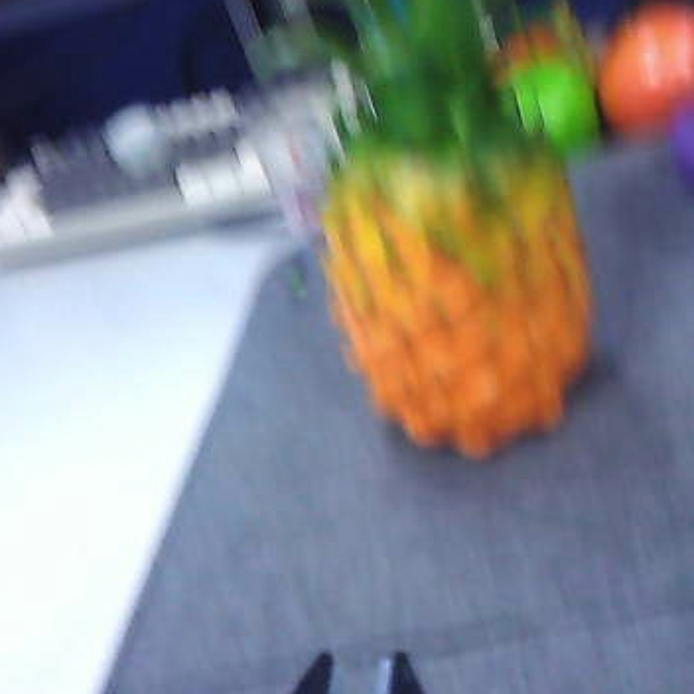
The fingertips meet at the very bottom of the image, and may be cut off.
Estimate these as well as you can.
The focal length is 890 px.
How big is the gap between the gripper tips and the pineapple at (x=458, y=292)?
(A) 100 millimetres
(B) 216 millimetres
(C) 467 millimetres
B
What advance is still needed to bring the fingertips level with the gray bag at (x=631, y=539)?
(A) 154 millimetres
(B) 72 millimetres
A
Which direction and how far sideways to align the fingertips with the gray bag at (x=631, y=539)?
(A) 68 millimetres right
(B) 68 millimetres left
A
